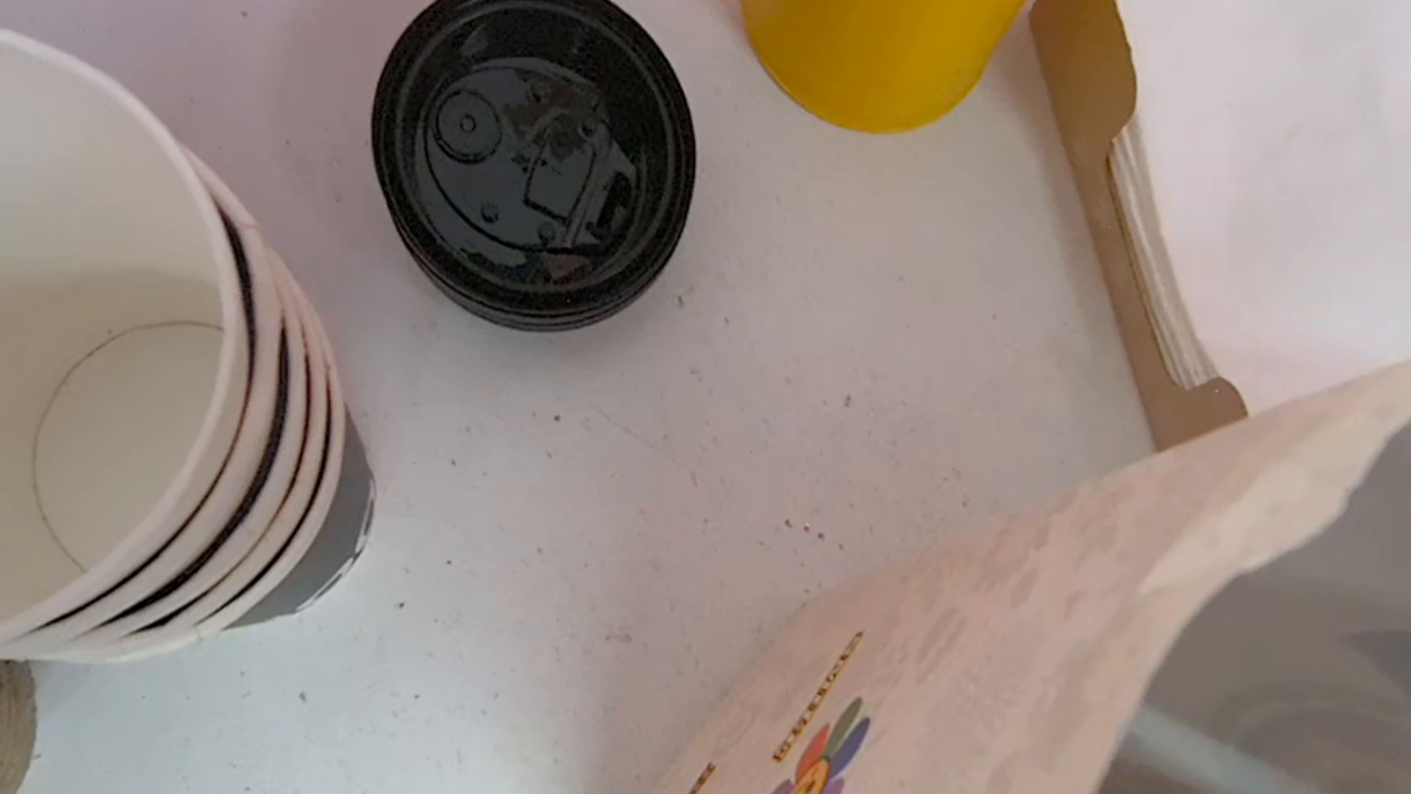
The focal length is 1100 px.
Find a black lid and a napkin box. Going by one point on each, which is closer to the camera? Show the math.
Black lid: at (536, 121), depth ≈ 33.0 cm
Napkin box: at (1078, 33), depth ≈ 36.7 cm
Depths: 33.0 < 36.7
Answer: black lid
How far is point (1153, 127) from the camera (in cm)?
35.1
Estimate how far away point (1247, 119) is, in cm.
36.1
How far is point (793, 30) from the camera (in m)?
0.345
